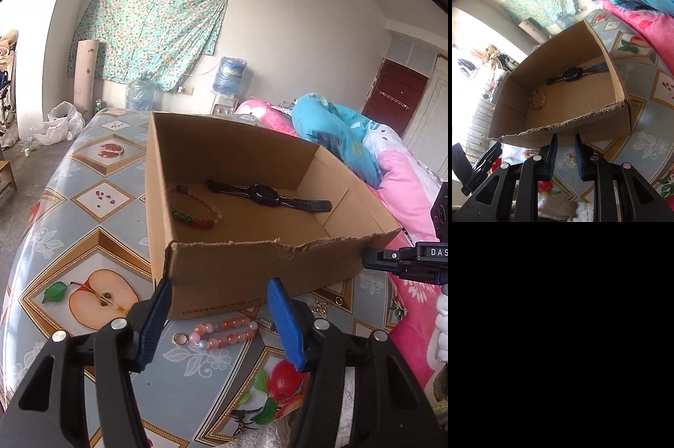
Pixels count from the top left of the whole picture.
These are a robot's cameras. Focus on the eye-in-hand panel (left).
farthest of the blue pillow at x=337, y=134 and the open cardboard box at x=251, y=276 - the blue pillow
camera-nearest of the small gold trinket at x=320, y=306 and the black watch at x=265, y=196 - the small gold trinket
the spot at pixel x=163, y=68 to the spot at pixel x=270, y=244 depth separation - 55.0 inches
